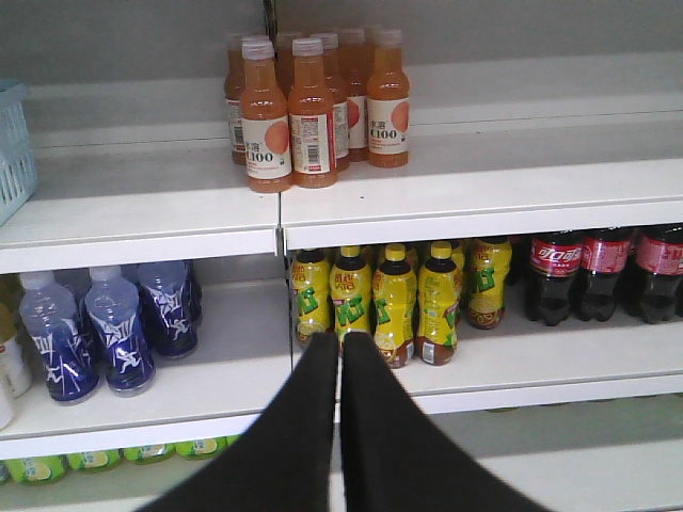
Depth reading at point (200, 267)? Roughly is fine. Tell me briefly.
Point (200, 267) sits about 1.07 m away.

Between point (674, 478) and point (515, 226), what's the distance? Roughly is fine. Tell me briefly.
Estimated: 0.64 m.

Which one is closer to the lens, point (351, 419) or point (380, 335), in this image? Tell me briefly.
Point (351, 419) sits closer.

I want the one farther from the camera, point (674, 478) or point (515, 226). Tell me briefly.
Point (674, 478) is farther.

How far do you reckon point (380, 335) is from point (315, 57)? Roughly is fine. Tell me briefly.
Roughly 0.42 m.

